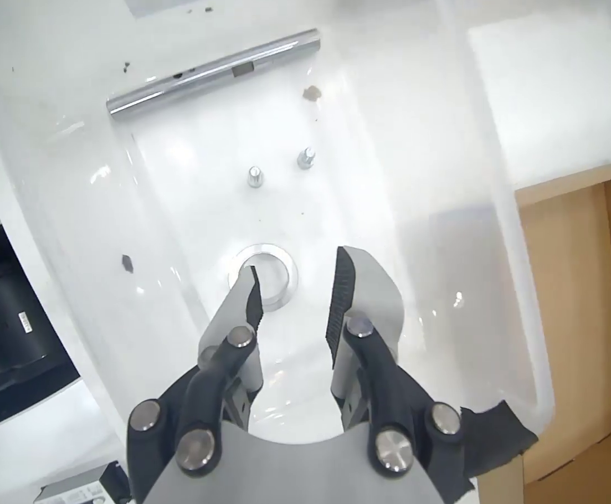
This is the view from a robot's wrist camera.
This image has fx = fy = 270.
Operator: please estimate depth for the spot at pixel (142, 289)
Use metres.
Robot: 0.189 metres
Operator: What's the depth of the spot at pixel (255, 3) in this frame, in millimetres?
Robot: 190 millimetres
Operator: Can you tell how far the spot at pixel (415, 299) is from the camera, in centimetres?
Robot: 23.2 centimetres
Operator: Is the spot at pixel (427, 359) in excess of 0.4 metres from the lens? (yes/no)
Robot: no
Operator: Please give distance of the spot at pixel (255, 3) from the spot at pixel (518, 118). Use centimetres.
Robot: 24.9 centimetres
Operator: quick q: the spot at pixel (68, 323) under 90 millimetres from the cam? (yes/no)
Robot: no
